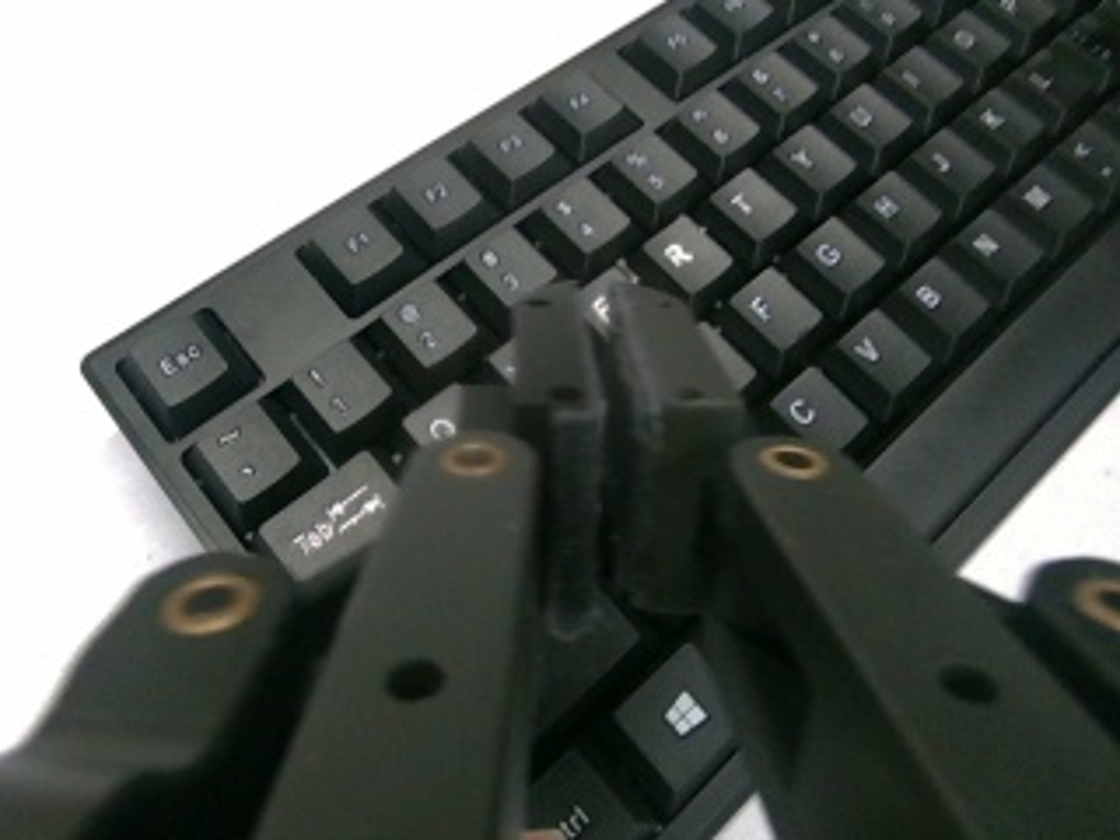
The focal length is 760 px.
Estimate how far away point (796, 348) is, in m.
0.14
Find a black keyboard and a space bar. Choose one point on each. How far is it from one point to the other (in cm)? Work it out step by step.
Black keyboard: pixel (939, 190), depth ≈ 15.7 cm
Space bar: pixel (978, 421), depth ≈ 13.7 cm
Difference across the image ≈ 4.8 cm
Depth difference = 15.7 - 13.7 = 2.0 cm
Straight-line distance = sqrt(difference across the image^2 + depth difference^2) = sqrt(4.8^2 + 2.0^2) = 5.2 cm
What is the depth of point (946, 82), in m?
0.17
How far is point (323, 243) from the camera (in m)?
0.14
